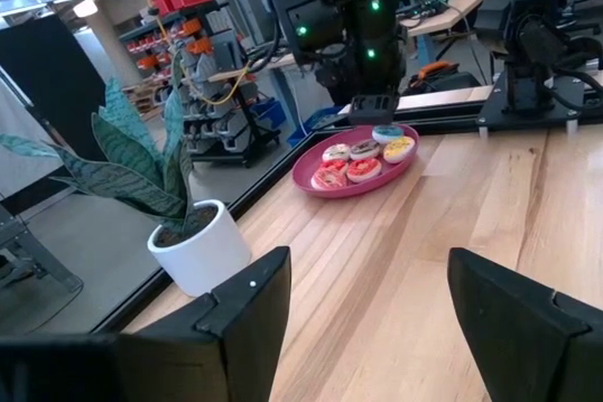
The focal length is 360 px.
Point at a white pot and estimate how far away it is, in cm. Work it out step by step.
Location: (203, 261)
Edge pixels: (166, 270), (236, 225)
Size in the image = √((236 - 166)² + (270 - 225)²) = 83 px
Physical size ≈ 9.1 cm
Distance = focal length × physical size / size in the image = 360 × 9.1 / 83 = 39.5 cm
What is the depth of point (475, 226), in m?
0.371
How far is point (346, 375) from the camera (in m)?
0.281
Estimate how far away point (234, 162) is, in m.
3.490
